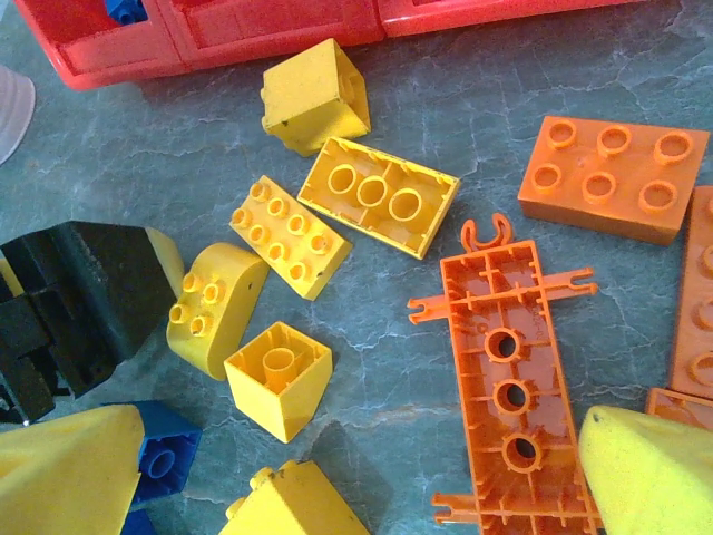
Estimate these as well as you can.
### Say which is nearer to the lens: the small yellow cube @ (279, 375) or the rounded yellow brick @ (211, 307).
The small yellow cube

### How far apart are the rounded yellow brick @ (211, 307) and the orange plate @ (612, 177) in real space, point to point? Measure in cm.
~17.0 cm

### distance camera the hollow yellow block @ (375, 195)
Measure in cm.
~17.9 cm

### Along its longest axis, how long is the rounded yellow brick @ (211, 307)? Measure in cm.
~6.0 cm

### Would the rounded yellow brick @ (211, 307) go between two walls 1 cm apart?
No

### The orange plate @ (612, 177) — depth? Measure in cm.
~13.3 cm

